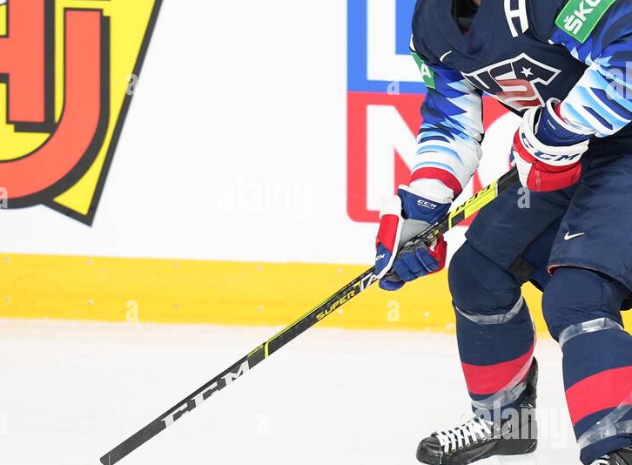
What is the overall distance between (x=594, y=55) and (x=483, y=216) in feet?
2.79

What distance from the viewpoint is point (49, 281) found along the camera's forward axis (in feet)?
31.4

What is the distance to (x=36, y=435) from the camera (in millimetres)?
7646

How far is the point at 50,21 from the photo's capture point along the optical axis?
31.2 ft

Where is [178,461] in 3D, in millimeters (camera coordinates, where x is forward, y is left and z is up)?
(7261, 302, -503)

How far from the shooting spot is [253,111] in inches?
374

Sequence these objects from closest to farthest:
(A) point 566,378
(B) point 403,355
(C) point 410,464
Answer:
(A) point 566,378
(C) point 410,464
(B) point 403,355

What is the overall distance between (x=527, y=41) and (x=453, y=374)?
2.56m

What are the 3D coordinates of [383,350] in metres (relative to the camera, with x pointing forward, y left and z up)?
(9.16, -0.19, -0.33)

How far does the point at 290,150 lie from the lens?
31.1 feet

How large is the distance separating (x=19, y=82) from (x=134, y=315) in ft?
2.47

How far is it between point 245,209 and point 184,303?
0.33m

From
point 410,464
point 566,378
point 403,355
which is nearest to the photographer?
point 566,378

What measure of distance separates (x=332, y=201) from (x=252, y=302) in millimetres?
370

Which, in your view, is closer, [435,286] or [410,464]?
[410,464]

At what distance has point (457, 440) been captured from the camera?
7044mm

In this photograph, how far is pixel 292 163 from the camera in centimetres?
948

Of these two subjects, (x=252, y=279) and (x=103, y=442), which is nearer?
(x=103, y=442)

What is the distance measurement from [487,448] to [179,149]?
8.62 feet

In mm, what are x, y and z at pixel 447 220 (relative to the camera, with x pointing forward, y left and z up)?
(6673, -266, 24)

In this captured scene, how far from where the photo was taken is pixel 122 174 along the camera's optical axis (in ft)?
31.3

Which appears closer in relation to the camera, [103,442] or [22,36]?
[103,442]

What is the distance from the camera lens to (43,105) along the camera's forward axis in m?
9.51
